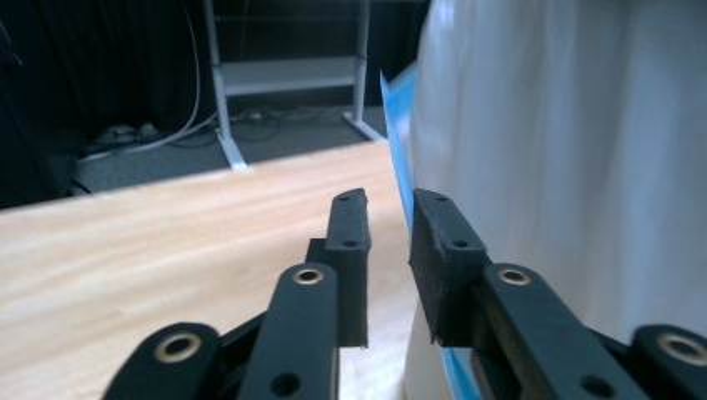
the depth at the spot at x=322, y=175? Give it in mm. 450
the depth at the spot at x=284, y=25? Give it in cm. 172.1
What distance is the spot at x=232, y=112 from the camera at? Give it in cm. 203.0
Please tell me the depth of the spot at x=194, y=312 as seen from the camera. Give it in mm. 278
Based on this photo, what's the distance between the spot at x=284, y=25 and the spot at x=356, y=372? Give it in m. 1.786
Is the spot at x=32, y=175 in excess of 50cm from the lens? Yes
